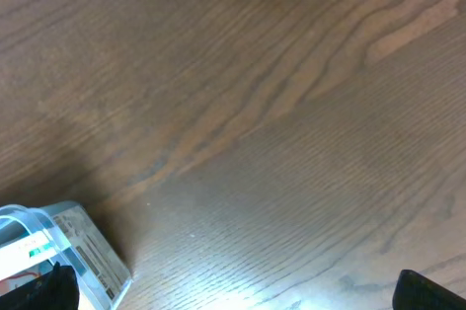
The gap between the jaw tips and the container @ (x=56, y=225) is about 22.9 centimetres.
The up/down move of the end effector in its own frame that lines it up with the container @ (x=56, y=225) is 7.8 centimetres down.
